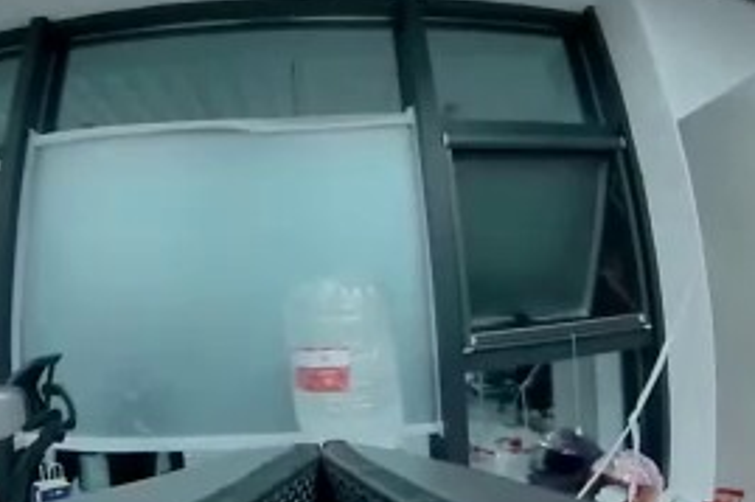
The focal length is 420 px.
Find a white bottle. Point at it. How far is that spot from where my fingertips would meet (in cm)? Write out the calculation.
Where the fingertips would meet: at (307, 435), depth ≈ 10.7 cm
White bottle: at (343, 351), depth ≈ 90.8 cm
Forward = object depth − fingertip depth = 90.8 − 10.7 = 80.1 cm
Right of the fingertips ≈ 2.8 cm
Down from the fingertips ≈ 20.0 cm
Distance = √(forward² + right² + down²) = √(80.1² + 2.8² + 20.0²) = 82.6 cm
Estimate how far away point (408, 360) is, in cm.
149.5
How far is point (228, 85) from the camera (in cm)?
173.6
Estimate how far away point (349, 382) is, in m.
0.893
